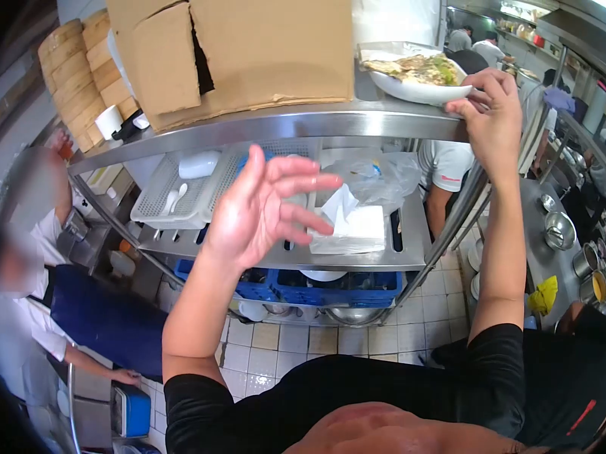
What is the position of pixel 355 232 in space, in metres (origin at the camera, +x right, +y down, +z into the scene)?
(0.132, 0.016, 0.585)

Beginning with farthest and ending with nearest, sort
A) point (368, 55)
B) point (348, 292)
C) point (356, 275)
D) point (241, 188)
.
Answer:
point (356, 275) > point (348, 292) > point (368, 55) > point (241, 188)

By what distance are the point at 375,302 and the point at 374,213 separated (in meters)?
0.507

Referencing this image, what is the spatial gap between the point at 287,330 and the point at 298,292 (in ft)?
2.534

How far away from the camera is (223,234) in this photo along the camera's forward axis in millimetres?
209

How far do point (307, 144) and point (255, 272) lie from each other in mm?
581

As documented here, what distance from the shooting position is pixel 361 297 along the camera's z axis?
0.891 m

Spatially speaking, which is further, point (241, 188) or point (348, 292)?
point (348, 292)

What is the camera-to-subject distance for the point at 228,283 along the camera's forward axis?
0.257 meters

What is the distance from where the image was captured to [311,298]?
94.6 cm

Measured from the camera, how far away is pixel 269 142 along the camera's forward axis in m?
0.891

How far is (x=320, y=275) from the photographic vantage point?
2.842 feet

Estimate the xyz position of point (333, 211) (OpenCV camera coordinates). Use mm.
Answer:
(74, -38, 554)

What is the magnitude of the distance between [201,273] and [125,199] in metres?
1.814

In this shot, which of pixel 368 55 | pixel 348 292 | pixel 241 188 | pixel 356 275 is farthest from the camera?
pixel 356 275

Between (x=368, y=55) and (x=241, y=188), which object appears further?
(x=368, y=55)

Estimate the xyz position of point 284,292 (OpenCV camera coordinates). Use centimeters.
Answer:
(-7.9, 27.0, 93.7)

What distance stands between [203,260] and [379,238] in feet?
1.540

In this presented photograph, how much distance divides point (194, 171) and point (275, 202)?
0.794 meters

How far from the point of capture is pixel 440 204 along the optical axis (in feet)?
2.544

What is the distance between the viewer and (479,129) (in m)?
0.194

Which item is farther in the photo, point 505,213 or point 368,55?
point 368,55

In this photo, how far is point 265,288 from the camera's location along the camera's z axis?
920 millimetres
